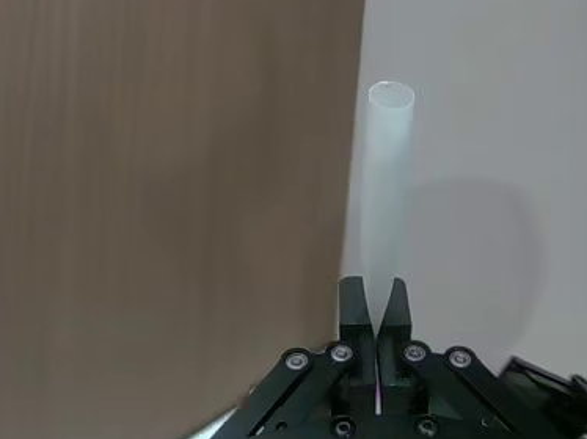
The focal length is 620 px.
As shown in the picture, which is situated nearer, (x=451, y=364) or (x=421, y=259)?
(x=451, y=364)

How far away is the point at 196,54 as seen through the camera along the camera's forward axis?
21.72 inches

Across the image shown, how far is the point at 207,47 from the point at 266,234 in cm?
22.9

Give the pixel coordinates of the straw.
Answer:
[385,190]

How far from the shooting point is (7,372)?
0.460 meters

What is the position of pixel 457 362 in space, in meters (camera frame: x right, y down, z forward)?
(0.039, 0.034, 0.147)

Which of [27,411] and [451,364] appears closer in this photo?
[451,364]

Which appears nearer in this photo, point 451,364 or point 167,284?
point 451,364

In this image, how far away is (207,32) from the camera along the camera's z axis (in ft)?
1.828

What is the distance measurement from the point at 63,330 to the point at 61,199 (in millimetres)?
101

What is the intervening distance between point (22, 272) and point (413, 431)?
396 mm

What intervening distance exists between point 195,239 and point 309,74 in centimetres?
24.6

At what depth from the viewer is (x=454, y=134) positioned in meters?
0.756

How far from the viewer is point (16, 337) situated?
0.460 m

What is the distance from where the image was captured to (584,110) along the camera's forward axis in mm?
668

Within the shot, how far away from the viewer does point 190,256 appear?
1.971ft

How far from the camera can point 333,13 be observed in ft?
2.398

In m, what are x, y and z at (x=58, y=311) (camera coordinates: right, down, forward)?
(-0.174, 0.067, 0.486)
